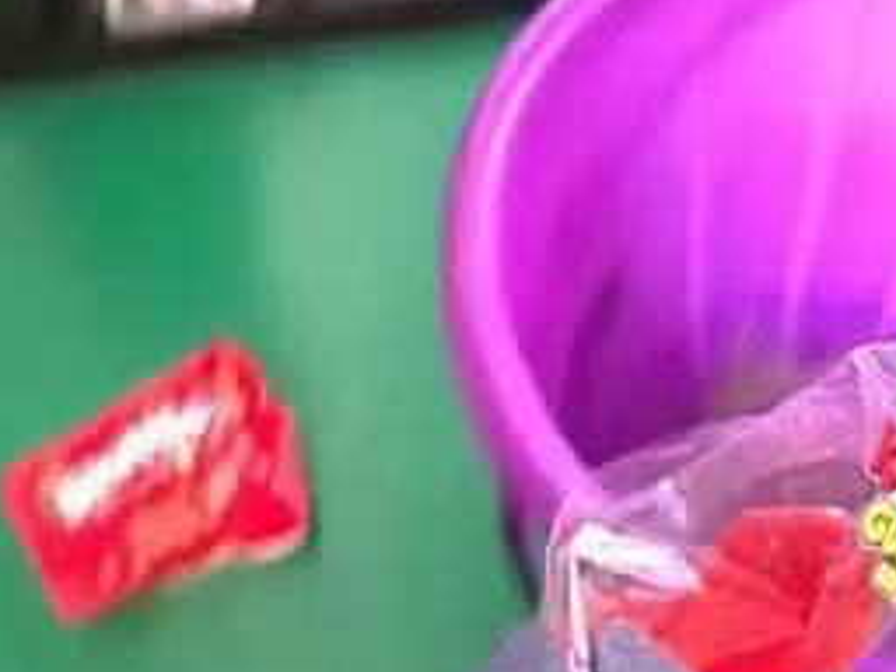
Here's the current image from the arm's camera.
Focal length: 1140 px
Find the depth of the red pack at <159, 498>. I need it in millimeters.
306 mm.
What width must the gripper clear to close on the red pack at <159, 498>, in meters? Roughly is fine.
0.08 m.
